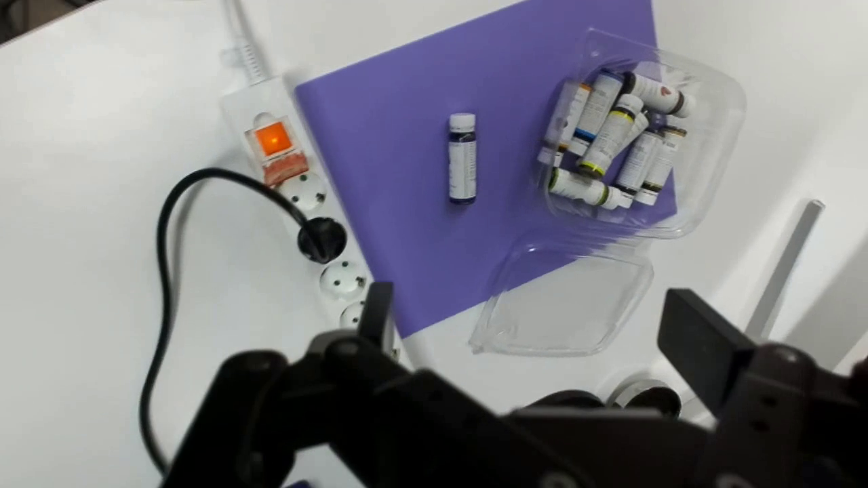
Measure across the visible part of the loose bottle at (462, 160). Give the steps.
Real size: about 7.8 cm
Edge pixels: (461, 113), (463, 203)
Size in the image = sqrt((463 - 461)^2 + (203 - 113)^2) = 90 px
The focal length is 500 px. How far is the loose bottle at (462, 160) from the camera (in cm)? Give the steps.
Depth = focal length * real size / size in the image = 500 * 7.8 / 90 = 43.3 cm
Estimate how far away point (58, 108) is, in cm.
35.9
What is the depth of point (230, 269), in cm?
43.2
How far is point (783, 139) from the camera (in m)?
0.552
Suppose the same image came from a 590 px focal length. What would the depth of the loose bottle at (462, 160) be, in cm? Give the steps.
Depth = focal length * real size / size in the image = 590 * 7.8 / 90 = 51.1 cm
